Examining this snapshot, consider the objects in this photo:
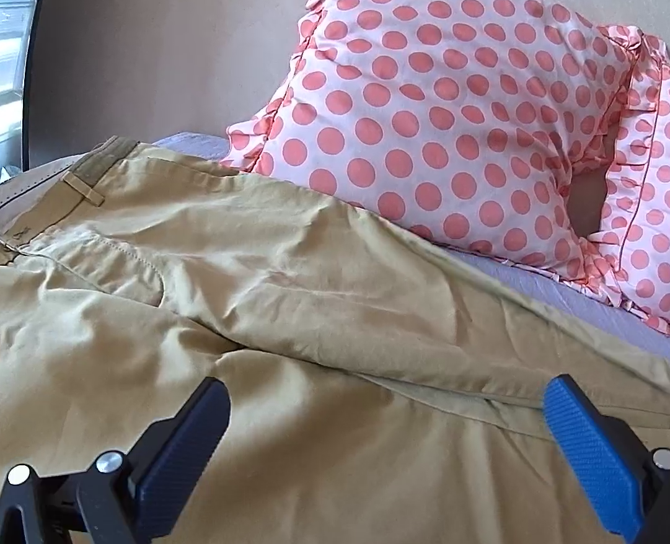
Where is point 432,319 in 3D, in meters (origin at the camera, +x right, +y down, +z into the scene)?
(0.071, 0.035, 0.272)

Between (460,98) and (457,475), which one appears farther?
(460,98)

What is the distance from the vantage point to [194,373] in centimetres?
17.0

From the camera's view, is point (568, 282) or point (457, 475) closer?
point (457, 475)

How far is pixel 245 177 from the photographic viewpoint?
0.365 meters

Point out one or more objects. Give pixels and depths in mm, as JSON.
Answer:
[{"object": "khaki pants", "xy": [292, 317], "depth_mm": 208}]

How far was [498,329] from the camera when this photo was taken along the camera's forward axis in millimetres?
282

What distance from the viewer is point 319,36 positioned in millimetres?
387

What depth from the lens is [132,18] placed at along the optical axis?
0.487 meters

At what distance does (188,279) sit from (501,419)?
0.666ft

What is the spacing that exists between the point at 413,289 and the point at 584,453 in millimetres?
231

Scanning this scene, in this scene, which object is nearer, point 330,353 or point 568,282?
point 330,353

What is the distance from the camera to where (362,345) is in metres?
0.204

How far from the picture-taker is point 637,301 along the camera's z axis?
380mm

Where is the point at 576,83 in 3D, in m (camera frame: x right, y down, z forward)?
(0.295, -0.242, 0.366)

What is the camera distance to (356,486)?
6.03 inches

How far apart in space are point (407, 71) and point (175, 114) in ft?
1.340

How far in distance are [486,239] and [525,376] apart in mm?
201
